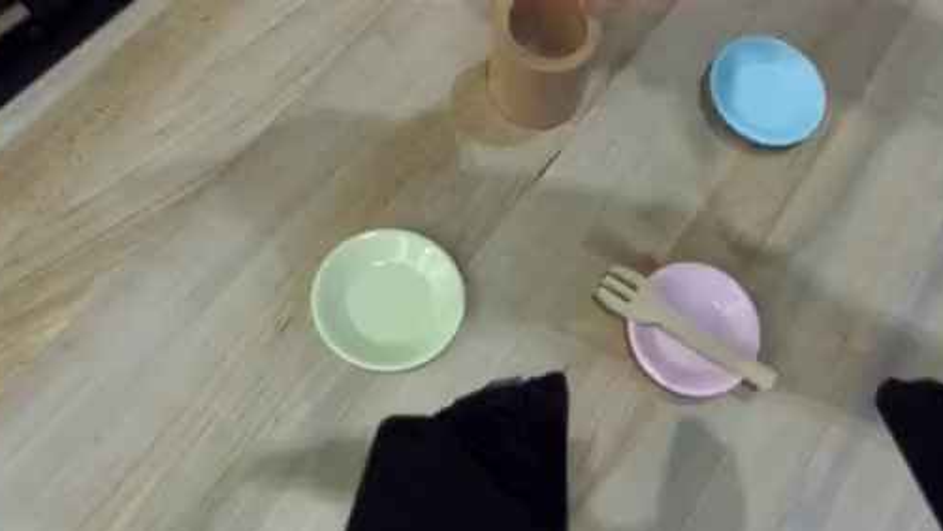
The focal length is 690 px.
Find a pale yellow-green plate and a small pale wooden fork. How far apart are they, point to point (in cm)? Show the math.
Pale yellow-green plate: at (390, 298), depth ≈ 37.2 cm
Small pale wooden fork: at (686, 330), depth ≈ 38.5 cm
Gap across the image ≈ 16.3 cm
Depth gap = 38.5 − 37.2 = 1.3 cm
Straight-line distance = √(gap across the image² + depth gap²) = √(16.3² + 1.3²) = 16.4 cm
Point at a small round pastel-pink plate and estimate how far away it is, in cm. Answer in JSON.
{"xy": [714, 298], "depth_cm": 40.3}
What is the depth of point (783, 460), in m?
0.396
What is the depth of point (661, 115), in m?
0.436
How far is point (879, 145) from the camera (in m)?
0.463
